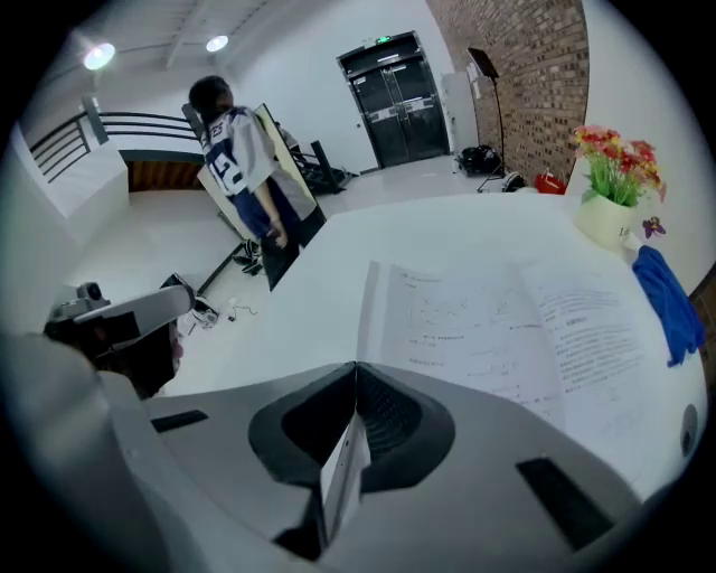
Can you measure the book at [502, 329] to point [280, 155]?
239.0cm
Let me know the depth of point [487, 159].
190.5cm
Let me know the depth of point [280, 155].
161.2cm
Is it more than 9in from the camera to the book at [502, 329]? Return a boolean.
False
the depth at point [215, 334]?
174.5cm
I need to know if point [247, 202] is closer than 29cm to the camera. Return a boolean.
False
